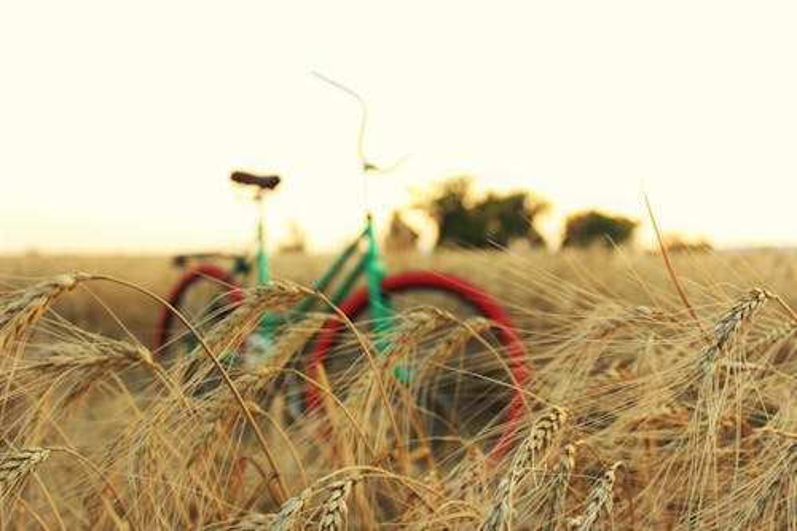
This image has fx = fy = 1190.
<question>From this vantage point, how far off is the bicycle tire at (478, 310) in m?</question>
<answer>3.62 m</answer>
